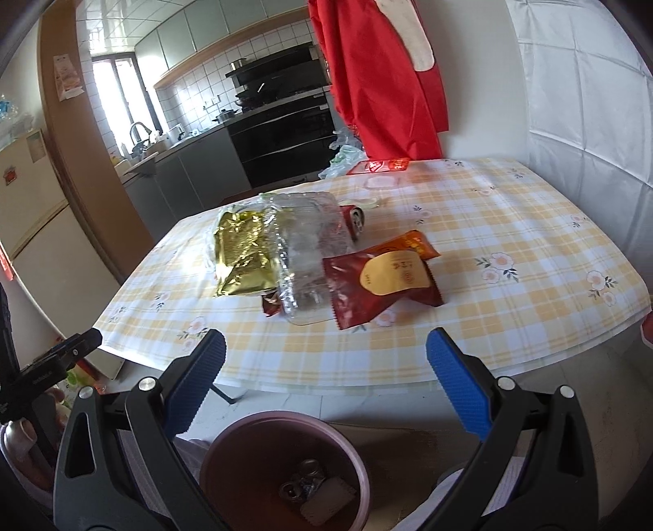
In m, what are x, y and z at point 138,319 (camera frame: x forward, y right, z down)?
(0.430, -0.418, 0.128)

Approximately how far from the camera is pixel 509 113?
0.487m

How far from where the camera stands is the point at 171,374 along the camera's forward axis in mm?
71

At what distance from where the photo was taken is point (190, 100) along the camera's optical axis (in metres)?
2.137

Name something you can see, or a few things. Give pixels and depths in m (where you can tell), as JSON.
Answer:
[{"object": "clear plastic tray", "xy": [310, 261]}, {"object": "can", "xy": [356, 220], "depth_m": 0.416}, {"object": "dark red snack packet", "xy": [384, 286], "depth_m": 0.255}, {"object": "gold foil pouch", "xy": [241, 253], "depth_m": 0.318}, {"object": "orange packet", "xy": [412, 245]}, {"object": "pink bin", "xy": [286, 470], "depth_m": 0.407}]

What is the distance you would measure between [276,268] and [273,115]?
198.4 cm

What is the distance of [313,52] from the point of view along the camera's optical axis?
1767mm

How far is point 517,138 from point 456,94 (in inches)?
9.39

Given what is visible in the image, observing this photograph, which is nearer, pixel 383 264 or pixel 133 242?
pixel 383 264

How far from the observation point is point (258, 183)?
223.4 centimetres

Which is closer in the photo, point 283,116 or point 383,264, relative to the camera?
point 383,264

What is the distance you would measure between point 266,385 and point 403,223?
1.133 ft

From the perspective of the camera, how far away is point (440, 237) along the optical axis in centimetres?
37.9

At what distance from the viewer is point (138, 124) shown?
61.69 inches

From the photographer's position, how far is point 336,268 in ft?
0.943

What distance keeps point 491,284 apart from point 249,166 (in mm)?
2252

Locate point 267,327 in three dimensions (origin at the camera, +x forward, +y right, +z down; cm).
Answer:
(33.1, -8.2, 9.0)
